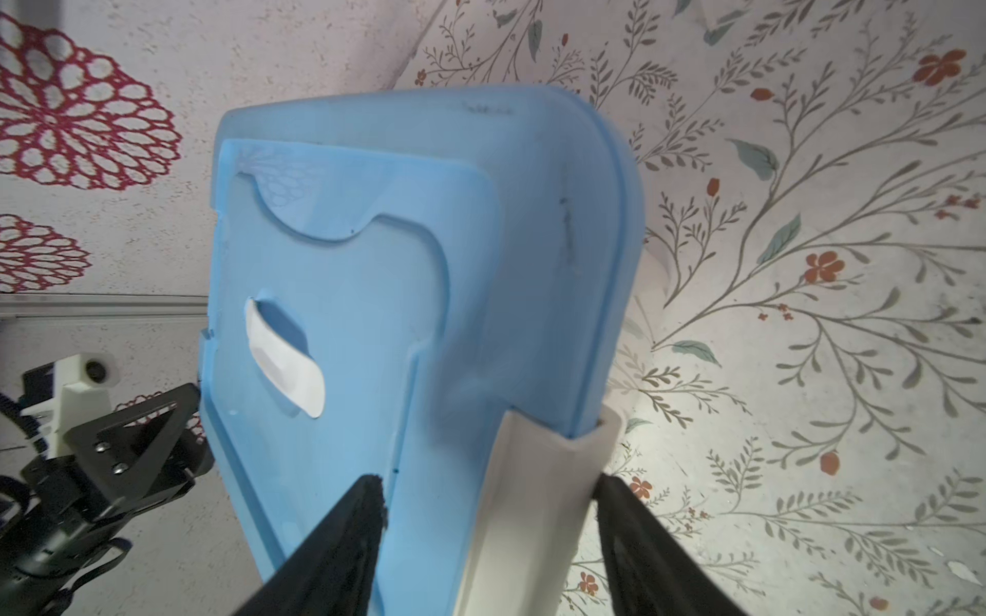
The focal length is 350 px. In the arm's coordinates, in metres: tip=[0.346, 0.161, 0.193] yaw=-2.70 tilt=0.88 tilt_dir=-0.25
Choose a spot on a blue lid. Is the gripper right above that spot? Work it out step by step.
Blue lid: at (429, 227)
Spot straight below the gripper: (485, 496)
Gap right in the image ~ -0.019 m
Gap up in the image ~ 0.072 m
Image right, in the arm's axes = (cos(yaw), sin(yaw)) = (cos(-2.70), sin(-2.70)) = (-0.904, -0.427)
Image up, in the arm's axes = (-sin(yaw), cos(yaw)) = (0.427, -0.904)
Move = gap right * image right + gap up * image up = -0.019 * (-0.904, -0.427) + 0.072 * (0.427, -0.904) = (0.048, -0.057) m
New position = tip + move = (0.346, 0.161) + (0.048, -0.057) = (0.394, 0.104) m
Distance to move = sqrt(0.048**2 + (-0.057)**2) = 0.075 m
Lined up (within 0.02 m)? 0.075 >= 0.02, so no
